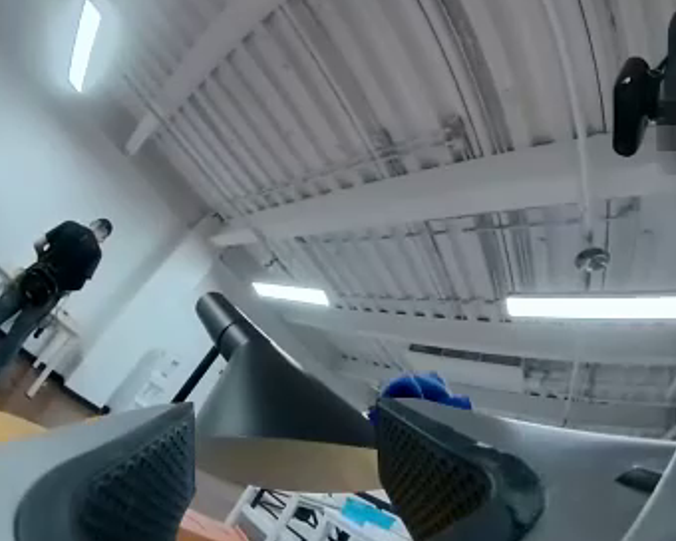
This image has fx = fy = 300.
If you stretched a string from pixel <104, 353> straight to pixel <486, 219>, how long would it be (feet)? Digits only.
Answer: 13.4
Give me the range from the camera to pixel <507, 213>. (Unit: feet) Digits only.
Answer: 6.8
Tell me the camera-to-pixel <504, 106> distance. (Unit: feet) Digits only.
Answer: 5.0
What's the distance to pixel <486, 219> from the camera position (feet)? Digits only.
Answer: 7.2
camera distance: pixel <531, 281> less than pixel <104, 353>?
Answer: Yes
